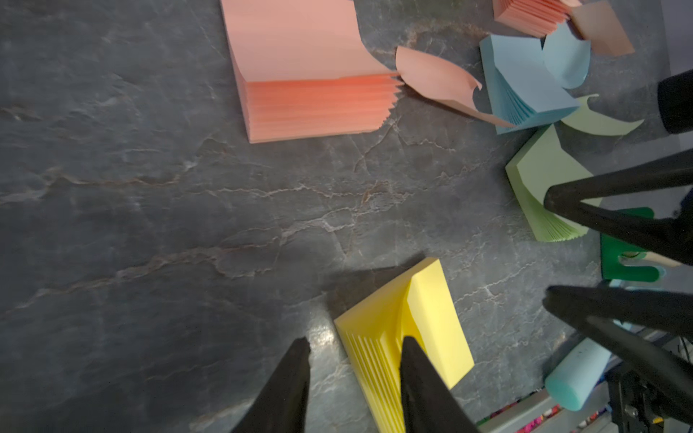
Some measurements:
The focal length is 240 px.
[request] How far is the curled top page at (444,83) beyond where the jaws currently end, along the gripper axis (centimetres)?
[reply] 14.5
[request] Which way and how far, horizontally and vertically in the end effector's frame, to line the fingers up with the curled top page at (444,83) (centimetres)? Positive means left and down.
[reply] [-7.2, -8.7]
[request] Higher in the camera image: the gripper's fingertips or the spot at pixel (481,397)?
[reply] the gripper's fingertips
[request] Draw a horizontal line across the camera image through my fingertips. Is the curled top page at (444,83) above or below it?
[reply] above
